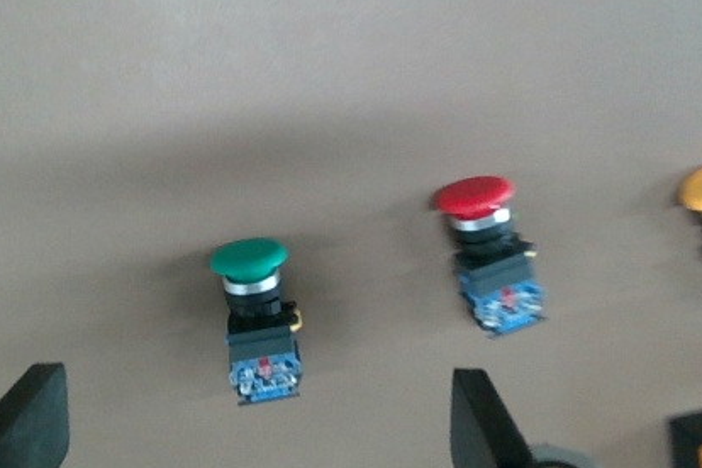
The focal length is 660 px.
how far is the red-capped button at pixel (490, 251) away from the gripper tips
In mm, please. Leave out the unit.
203
